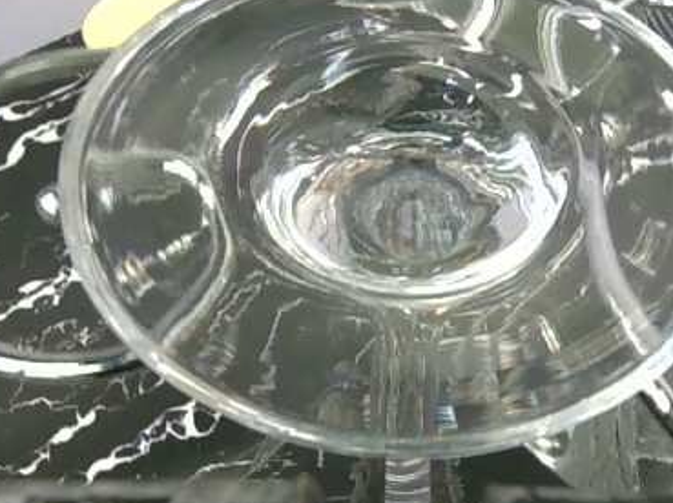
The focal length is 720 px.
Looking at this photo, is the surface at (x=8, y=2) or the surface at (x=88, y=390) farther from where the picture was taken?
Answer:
The surface at (x=8, y=2) is further away.
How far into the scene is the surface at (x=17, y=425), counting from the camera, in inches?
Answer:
Roughly 18.1 in.
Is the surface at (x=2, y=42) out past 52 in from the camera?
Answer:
No
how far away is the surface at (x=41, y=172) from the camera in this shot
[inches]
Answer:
I'd estimate 22.5 in.
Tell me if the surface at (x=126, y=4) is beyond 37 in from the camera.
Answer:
No
